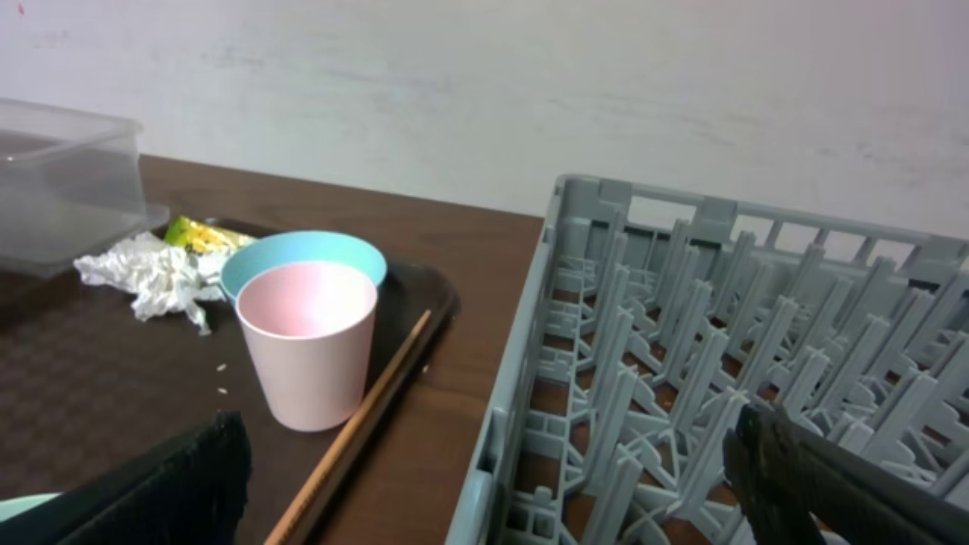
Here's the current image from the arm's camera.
How wide is the cup at x=308, y=302, for grasping purposes? Reply in plain English.
6.2 centimetres or so.
Say how far the white tissue at x=146, y=267 is from the cup at x=308, y=302. Reply in plain English.
Just about 16.6 centimetres.
Please, the length of the cup at x=308, y=302? Reply in plain English.
Around 9.9 centimetres, longest side.
From the camera, how far is the brown serving tray? Reply in plain English.
Roughly 31.4 centimetres.
Depth reading at the white tissue? Reply in plain English.
The white tissue sits about 37.3 centimetres away.
Depth reading at the cup at x=308, y=302? Reply in plain English.
The cup at x=308, y=302 sits about 30.4 centimetres away.
